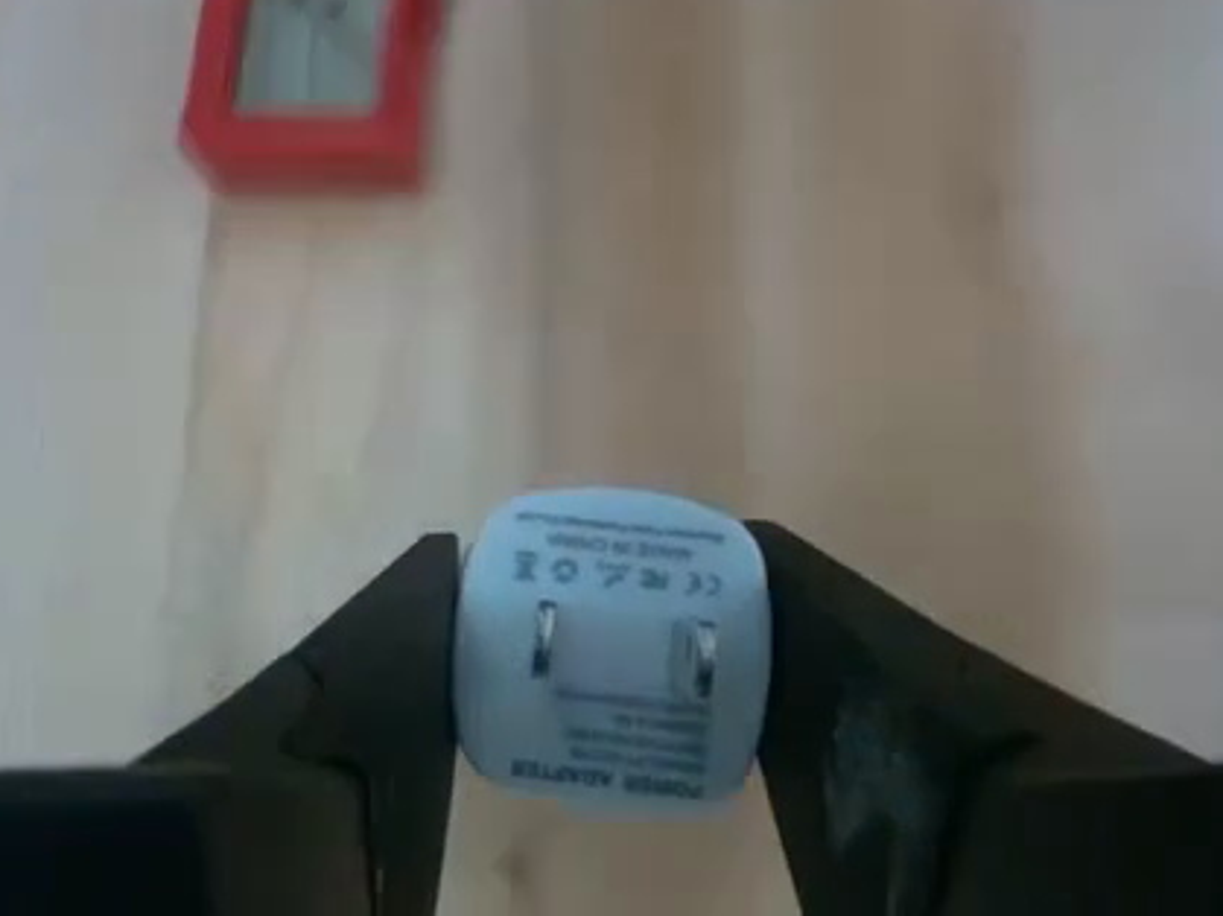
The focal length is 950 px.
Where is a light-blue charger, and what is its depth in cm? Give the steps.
Pixel: (605, 651)
Opposite edges: (600, 801), (626, 490)
Size in pixels = √((626 − 600)² + (801 − 490)²) = 312 px
Physical size ≈ 2.9 cm
Depth = focal length × physical size ÷ size in pixels = 950 × 2.9 ÷ 312 = 8.8 cm
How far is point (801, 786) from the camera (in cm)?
8.4
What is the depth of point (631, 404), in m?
0.15
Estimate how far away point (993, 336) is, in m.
0.15
